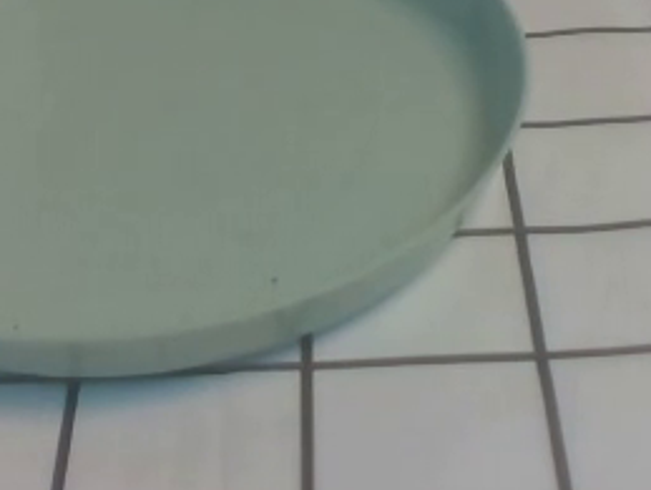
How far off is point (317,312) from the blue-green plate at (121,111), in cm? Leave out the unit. 10.6
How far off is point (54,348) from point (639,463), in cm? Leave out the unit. 12.2
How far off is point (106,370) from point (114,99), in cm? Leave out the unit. 11.0
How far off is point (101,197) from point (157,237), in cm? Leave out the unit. 2.2
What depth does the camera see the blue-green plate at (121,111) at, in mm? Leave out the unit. 405
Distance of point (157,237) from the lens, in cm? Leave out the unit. 36.3
